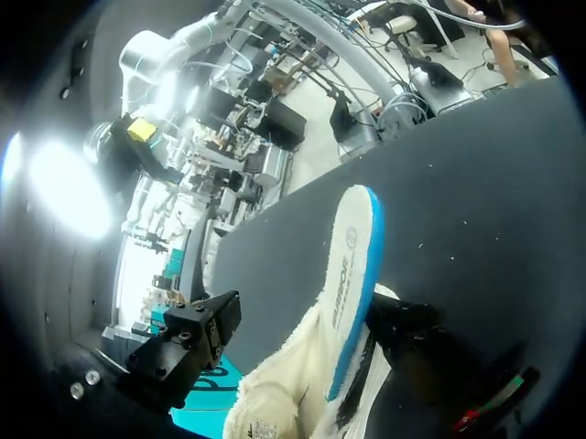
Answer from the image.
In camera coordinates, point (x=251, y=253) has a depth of 16.0 inches.
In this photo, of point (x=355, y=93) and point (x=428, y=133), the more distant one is point (x=355, y=93).
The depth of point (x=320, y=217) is 10.3 inches.
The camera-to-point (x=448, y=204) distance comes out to 5.1 inches.
